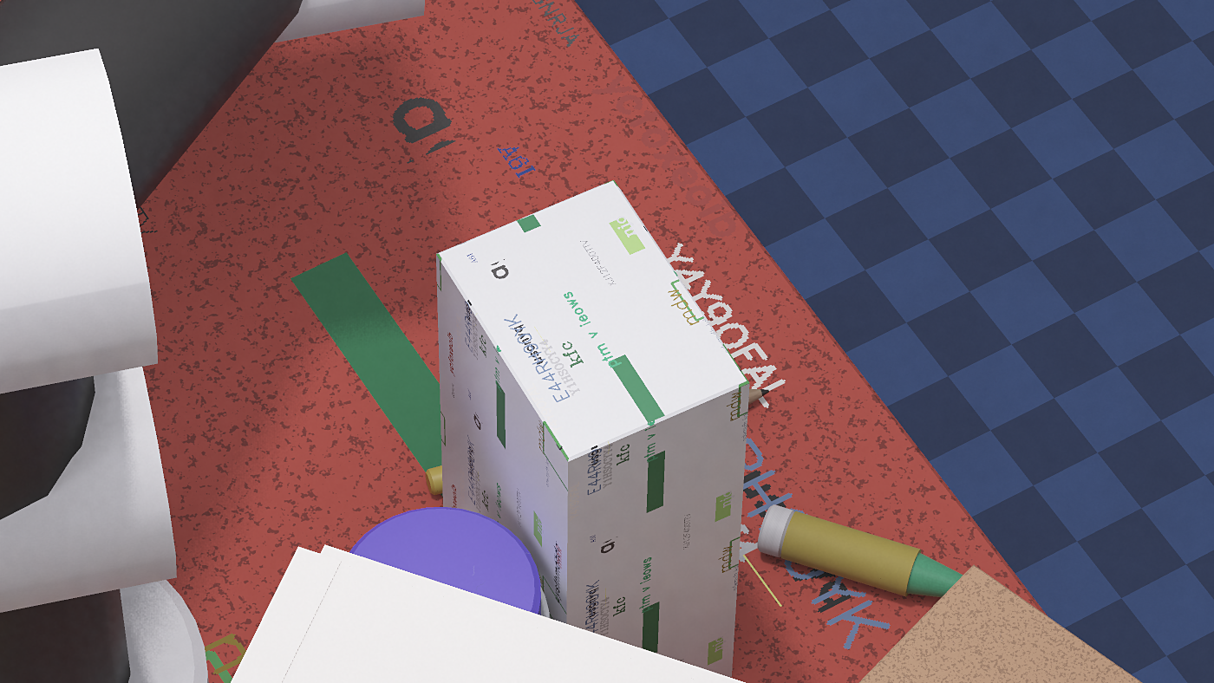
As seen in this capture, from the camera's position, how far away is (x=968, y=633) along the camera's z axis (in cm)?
159.0

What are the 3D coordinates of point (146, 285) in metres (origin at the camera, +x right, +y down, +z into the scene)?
(-0.125, -0.015, 1.336)

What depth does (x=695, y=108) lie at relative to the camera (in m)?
2.625

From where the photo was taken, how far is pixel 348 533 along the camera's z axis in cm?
165.6

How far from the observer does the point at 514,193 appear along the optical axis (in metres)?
1.740

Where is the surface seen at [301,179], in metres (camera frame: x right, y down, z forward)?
(-0.108, -0.057, 1.742)

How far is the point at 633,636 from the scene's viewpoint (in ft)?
5.151

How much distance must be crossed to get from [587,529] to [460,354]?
2.83 inches

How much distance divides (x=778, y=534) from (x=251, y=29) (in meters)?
0.281

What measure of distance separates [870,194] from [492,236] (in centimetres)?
109.2

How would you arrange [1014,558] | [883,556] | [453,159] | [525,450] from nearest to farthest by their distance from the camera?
[525,450]
[883,556]
[453,159]
[1014,558]

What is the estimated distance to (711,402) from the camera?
1484mm

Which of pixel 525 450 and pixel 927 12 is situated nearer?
pixel 525 450

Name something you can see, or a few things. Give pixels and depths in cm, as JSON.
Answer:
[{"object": "box", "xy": [597, 424], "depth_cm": 147.6}]

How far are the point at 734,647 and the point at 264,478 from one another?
0.171m

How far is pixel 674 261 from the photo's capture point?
1723 millimetres

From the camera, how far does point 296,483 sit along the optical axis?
1667 mm
